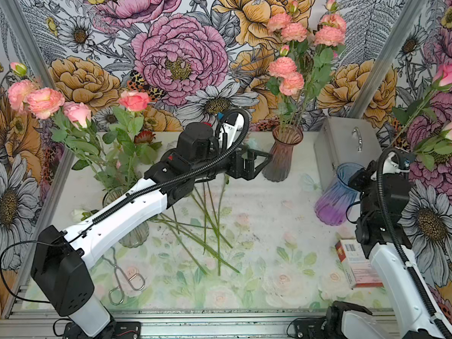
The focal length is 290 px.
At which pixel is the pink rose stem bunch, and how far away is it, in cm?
(71, 121), 66.6 cm
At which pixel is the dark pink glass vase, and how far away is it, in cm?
(284, 136), 98.2 cm
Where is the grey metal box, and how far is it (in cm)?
(335, 143), 99.5 cm
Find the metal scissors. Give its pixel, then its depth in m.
(116, 297), 0.825 m
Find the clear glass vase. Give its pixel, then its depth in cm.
(137, 238), 90.2 cm
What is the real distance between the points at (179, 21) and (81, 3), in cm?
29.9
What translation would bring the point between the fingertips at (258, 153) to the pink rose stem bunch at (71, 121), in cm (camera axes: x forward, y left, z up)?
-4.0, 44.2, 7.4
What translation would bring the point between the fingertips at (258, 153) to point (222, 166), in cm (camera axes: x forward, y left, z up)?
-7.2, 9.5, -3.0
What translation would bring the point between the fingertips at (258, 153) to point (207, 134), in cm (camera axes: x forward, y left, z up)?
-14.7, 13.1, 3.4
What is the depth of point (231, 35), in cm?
94.9
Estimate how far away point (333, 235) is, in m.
0.949
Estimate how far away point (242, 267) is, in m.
0.875
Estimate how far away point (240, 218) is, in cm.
98.5
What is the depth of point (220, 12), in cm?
89.9
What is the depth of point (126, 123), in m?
0.757
